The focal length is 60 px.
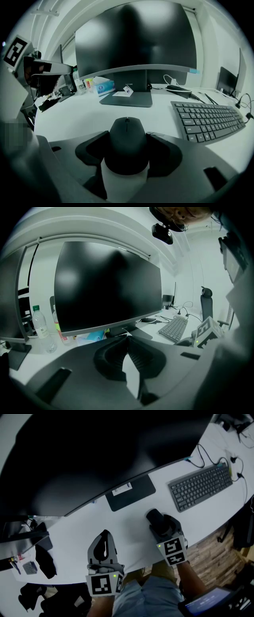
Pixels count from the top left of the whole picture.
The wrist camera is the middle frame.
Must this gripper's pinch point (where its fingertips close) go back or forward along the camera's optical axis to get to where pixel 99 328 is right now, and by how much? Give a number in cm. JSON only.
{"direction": "forward", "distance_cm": 7.3}

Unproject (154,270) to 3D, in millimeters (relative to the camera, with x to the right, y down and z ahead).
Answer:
(173, -231, 318)

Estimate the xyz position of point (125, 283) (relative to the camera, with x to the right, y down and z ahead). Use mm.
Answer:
(-4, -93, 219)

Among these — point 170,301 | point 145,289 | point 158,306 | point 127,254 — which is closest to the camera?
point 127,254

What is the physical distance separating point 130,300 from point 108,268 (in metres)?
0.144

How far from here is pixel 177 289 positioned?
1.395 meters

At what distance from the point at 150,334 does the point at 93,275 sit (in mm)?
399

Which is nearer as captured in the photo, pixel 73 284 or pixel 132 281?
pixel 73 284

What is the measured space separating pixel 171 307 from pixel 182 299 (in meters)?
0.711

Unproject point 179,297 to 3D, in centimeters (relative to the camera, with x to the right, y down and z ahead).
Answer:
(151.2, -30.3, 139.1)

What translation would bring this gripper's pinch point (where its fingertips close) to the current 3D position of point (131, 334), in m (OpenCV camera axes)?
(0.015, 0.099, 0.213)

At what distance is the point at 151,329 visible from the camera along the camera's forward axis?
0.386 m

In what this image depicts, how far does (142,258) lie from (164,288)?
3.211 ft

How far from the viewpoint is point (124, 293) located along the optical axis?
0.222m

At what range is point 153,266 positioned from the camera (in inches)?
12.20

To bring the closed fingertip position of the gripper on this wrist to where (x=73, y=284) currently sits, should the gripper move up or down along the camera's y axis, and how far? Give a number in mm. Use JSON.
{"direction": "up", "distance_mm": 118}

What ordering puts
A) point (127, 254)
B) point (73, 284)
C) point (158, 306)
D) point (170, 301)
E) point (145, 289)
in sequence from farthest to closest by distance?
1. point (170, 301)
2. point (158, 306)
3. point (145, 289)
4. point (127, 254)
5. point (73, 284)

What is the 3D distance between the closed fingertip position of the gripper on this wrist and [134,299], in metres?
0.169

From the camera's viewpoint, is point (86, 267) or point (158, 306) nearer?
point (86, 267)

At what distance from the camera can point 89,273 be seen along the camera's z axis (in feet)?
0.484

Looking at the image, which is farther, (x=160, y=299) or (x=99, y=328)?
(x=160, y=299)

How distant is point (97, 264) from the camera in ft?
0.508

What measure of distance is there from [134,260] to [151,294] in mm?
198

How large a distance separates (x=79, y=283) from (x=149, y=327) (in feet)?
1.499

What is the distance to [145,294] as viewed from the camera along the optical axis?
0.284 m

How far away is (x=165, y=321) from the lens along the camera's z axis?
48.8 centimetres

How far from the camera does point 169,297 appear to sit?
100.6 centimetres
